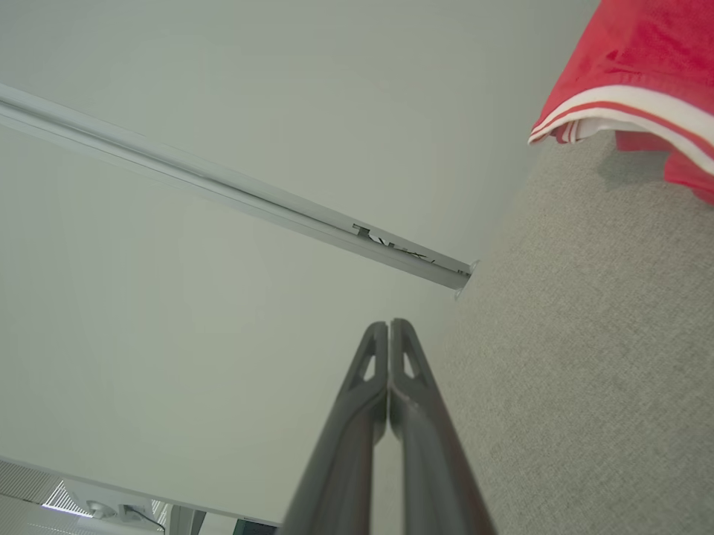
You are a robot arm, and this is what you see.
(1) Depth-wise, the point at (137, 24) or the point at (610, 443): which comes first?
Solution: The point at (610, 443)
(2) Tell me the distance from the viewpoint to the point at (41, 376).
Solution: 88.3 centimeters
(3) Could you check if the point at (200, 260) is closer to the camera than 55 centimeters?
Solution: Nope
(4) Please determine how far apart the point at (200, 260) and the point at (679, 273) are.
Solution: 80.6 centimeters
